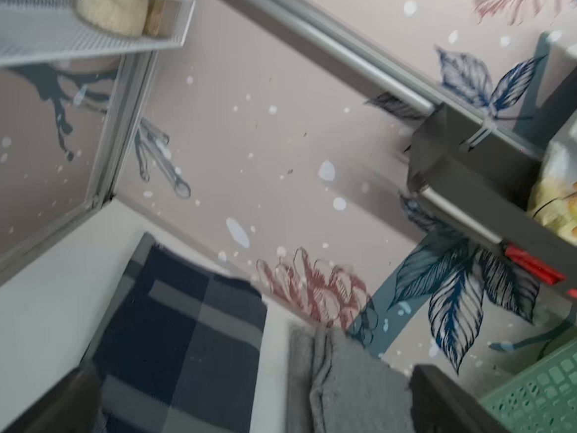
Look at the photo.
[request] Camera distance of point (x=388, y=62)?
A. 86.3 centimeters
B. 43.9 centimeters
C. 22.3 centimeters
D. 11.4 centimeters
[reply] B
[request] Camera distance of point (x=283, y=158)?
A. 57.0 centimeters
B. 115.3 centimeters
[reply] A
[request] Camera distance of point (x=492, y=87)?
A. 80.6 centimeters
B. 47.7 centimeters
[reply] B
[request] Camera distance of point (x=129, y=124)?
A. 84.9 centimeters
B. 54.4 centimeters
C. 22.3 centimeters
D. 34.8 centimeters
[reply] B
